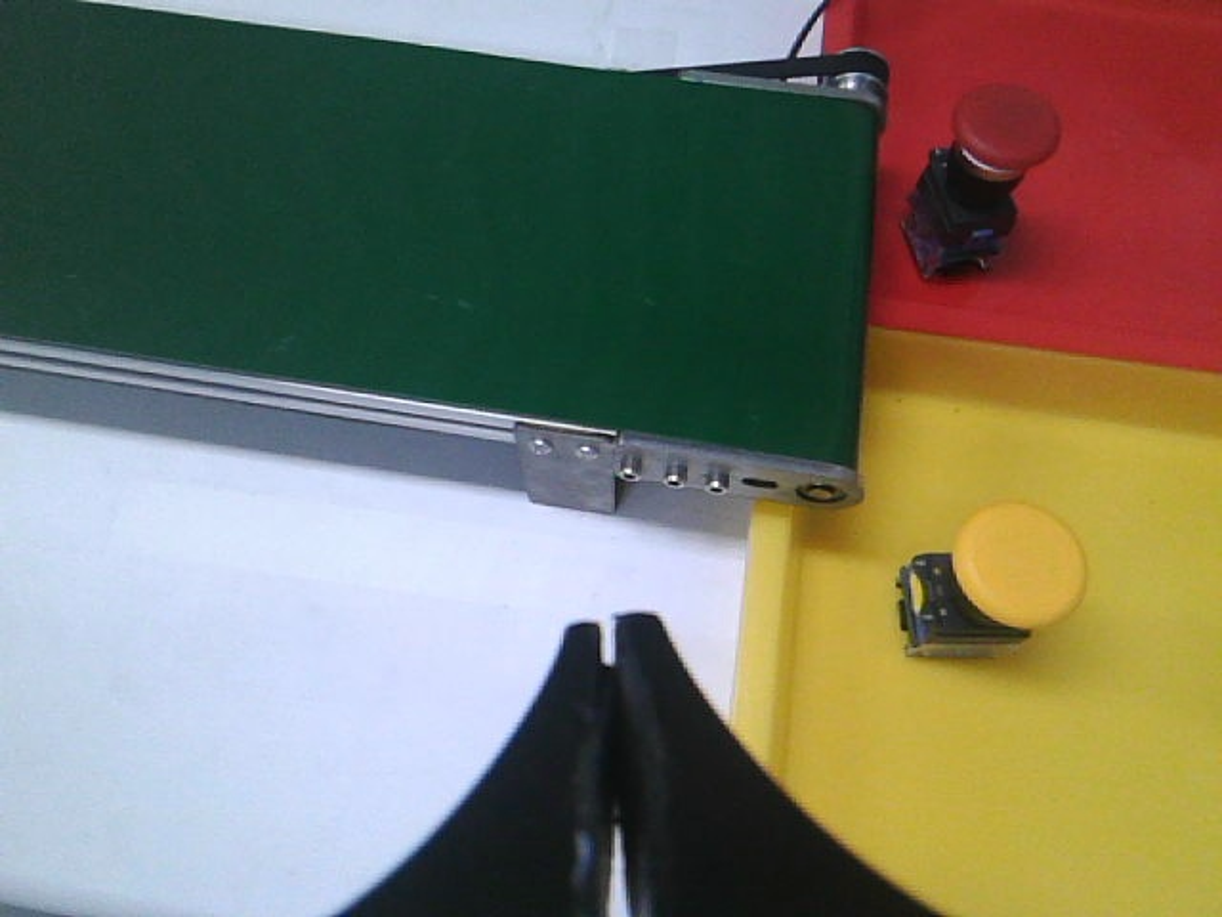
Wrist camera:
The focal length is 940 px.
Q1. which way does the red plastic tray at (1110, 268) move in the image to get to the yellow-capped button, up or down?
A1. down

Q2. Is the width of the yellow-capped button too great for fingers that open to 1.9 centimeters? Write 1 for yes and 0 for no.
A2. 1

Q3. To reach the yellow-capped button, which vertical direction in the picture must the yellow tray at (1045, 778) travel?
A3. up

